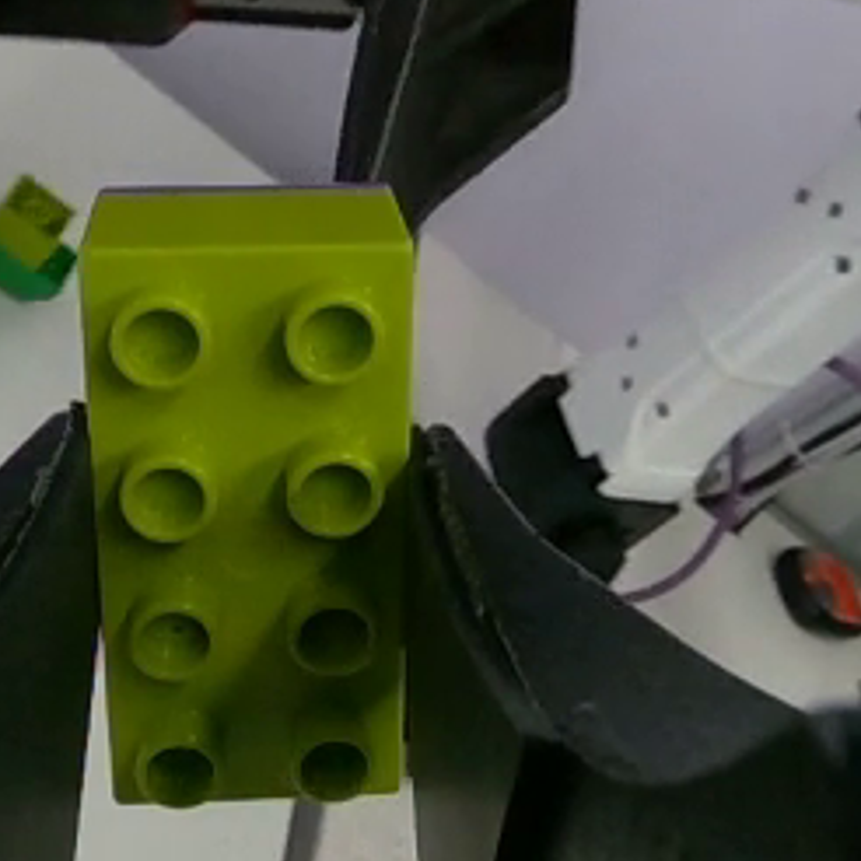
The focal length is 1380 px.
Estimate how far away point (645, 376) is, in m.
0.58
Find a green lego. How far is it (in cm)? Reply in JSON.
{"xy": [250, 351], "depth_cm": 13.0}
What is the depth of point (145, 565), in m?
0.14
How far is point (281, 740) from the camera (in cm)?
14.3
